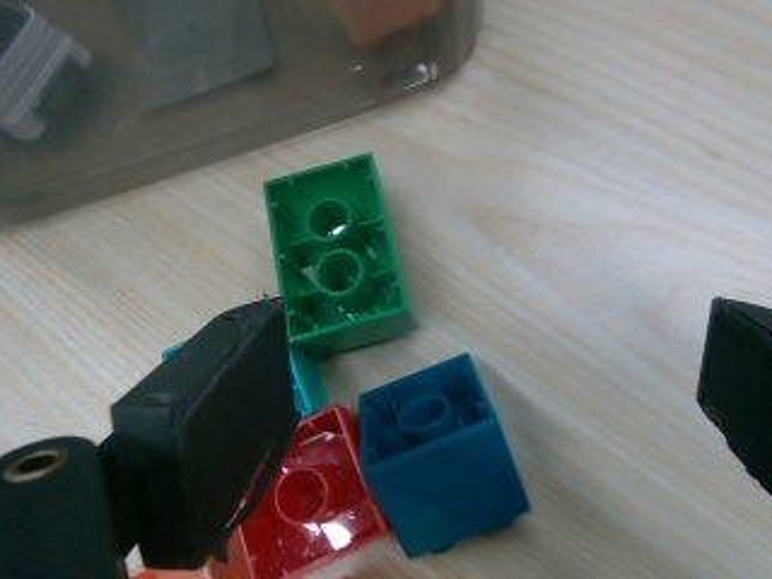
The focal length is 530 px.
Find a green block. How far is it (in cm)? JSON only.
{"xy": [336, 252], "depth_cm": 13.9}
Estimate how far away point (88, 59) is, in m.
0.18
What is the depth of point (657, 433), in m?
0.14
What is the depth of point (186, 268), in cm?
16.7
